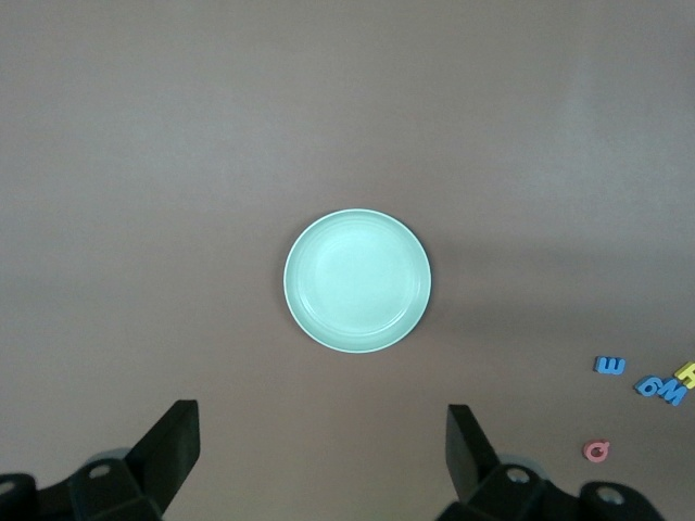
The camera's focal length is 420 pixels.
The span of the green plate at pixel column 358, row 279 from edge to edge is 20.0 cm.
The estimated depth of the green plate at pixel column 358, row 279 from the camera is 59.3 cm.
